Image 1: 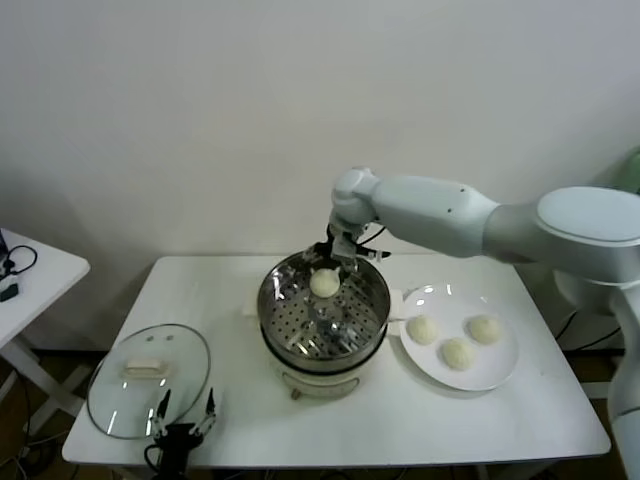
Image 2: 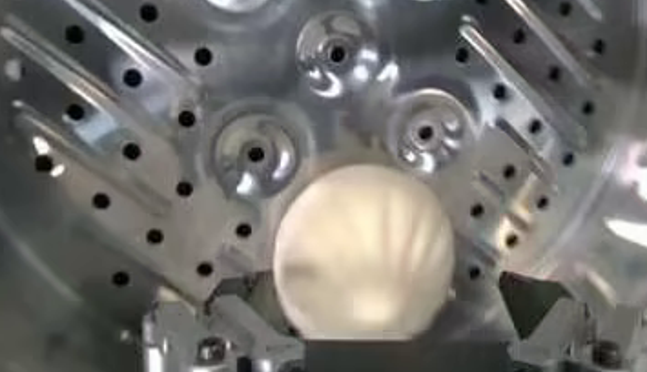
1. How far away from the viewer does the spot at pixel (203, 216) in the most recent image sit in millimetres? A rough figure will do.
It's about 256 millimetres away.
